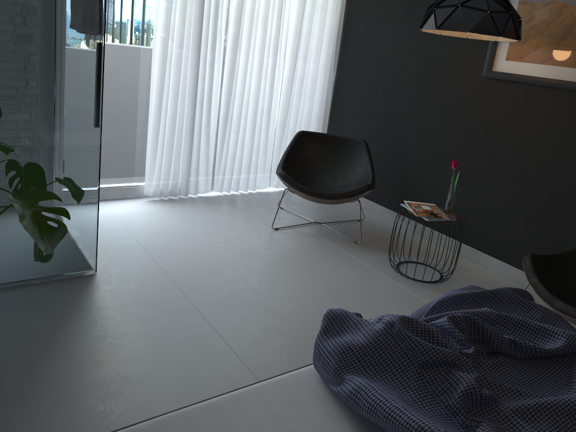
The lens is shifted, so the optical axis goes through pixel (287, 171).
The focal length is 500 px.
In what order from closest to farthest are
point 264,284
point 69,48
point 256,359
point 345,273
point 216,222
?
1. point 256,359
2. point 69,48
3. point 264,284
4. point 345,273
5. point 216,222

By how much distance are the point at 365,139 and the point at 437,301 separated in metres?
2.93

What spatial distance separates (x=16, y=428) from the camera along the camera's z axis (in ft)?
5.58

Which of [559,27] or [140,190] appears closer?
[559,27]

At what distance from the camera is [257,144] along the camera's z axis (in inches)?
179

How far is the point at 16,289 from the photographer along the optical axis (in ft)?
8.35

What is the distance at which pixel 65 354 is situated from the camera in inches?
83.1

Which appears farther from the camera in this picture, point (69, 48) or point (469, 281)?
point (469, 281)

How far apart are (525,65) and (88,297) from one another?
303 cm

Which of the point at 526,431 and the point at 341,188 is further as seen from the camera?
the point at 341,188

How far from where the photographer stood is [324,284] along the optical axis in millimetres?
3038

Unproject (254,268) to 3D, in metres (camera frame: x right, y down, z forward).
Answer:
(-0.21, 0.61, 3.13)

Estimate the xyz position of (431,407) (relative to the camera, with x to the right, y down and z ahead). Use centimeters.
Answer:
(37, 60, 126)

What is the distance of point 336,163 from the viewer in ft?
13.8

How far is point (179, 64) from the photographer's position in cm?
390

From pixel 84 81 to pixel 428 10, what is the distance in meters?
2.01

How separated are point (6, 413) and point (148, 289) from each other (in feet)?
3.30

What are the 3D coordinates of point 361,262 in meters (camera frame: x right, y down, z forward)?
(0.51, 0.63, 3.43)

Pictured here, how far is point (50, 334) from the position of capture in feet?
7.29

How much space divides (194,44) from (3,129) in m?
1.91

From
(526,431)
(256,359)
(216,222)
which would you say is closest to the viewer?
(526,431)

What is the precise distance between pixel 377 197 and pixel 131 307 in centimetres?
257

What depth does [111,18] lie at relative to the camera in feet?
12.0
